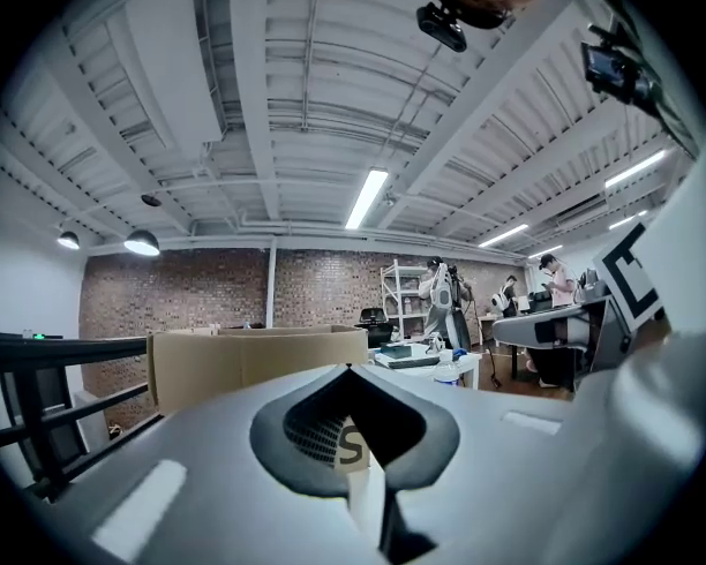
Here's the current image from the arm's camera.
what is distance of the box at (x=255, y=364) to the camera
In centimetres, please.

The camera is 23.7 centimetres from the box at (x=255, y=364).

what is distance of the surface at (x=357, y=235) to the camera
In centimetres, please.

The camera is 333.8 centimetres from the surface at (x=357, y=235).

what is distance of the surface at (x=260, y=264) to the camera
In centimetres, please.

The camera is 293.1 centimetres from the surface at (x=260, y=264).

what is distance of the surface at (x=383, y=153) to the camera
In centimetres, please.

The camera is 183.7 centimetres from the surface at (x=383, y=153).

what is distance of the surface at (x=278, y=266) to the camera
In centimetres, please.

The camera is 301.6 centimetres from the surface at (x=278, y=266).

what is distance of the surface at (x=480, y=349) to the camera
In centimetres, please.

The camera is 361.1 centimetres from the surface at (x=480, y=349).

